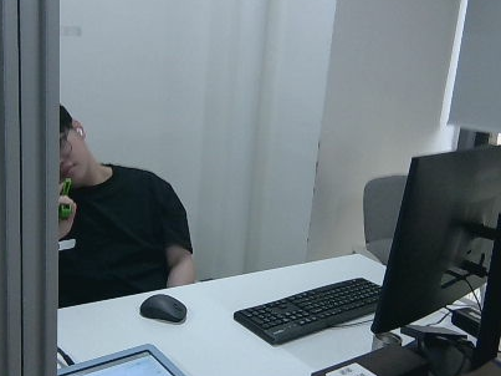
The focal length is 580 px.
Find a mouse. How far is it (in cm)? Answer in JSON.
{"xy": [160, 308], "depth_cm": 127.6}
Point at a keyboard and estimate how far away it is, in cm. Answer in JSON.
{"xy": [285, 320], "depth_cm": 128.1}
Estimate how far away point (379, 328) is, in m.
0.991
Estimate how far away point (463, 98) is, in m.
2.745
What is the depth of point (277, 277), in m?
1.549
